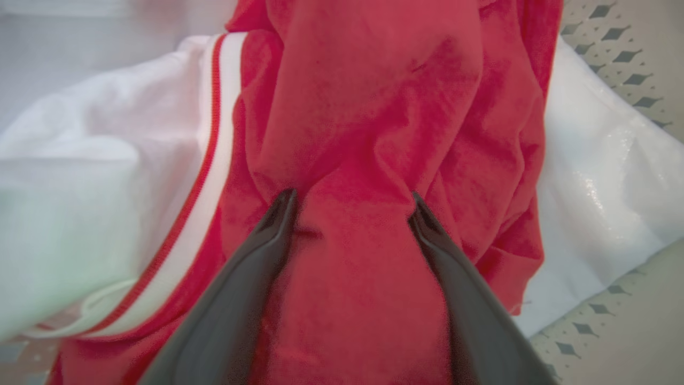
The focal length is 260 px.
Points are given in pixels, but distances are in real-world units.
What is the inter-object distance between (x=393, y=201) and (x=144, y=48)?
94mm

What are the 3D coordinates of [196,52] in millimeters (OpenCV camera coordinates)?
(-52, -48, 92)

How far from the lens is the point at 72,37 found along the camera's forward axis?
6.6 centimetres

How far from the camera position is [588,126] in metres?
0.122

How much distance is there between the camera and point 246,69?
9.7 cm

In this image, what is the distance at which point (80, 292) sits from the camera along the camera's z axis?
0.064 m

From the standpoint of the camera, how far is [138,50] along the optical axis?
0.078 meters

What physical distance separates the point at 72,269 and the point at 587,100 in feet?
0.683

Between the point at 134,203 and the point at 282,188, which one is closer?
the point at 134,203

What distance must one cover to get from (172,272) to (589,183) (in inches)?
7.04

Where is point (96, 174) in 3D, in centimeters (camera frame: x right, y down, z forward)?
(-6.3, -0.2, 6.4)

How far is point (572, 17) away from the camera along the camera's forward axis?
4.88 inches

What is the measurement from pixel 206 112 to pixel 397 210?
0.082 m

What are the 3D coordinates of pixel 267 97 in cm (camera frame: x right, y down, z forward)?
(-2.8, -3.3, 9.8)

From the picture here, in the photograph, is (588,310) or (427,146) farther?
(588,310)

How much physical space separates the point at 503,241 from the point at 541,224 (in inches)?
1.18

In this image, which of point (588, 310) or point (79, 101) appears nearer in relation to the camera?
point (79, 101)

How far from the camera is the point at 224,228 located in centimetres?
9.5

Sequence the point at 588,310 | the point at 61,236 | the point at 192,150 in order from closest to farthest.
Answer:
the point at 61,236 → the point at 192,150 → the point at 588,310

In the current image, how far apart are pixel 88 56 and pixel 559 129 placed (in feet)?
0.615

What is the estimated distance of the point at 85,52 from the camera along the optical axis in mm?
69

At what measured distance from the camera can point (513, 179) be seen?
10.5cm

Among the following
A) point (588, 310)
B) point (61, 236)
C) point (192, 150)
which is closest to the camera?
point (61, 236)
